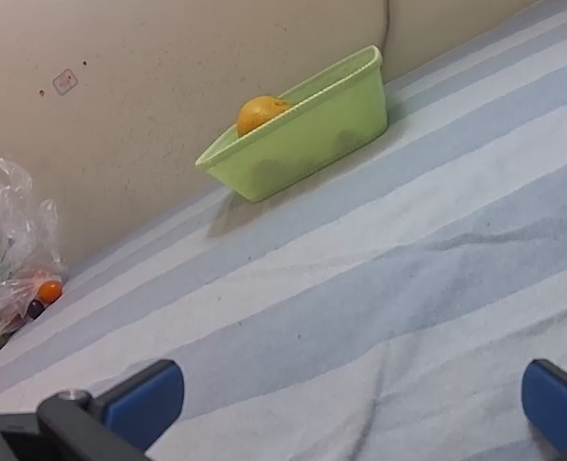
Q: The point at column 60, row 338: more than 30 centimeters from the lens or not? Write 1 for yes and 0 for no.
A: 1
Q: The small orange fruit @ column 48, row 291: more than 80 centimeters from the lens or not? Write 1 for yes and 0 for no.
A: 0
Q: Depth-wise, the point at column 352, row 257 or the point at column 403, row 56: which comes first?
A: The point at column 352, row 257
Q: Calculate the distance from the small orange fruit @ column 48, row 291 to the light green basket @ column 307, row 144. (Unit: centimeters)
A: 42.9 centimeters
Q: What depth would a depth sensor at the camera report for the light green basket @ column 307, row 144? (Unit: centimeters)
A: 39.3 centimeters
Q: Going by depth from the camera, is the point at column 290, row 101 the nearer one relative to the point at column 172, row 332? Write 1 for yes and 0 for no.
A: 0
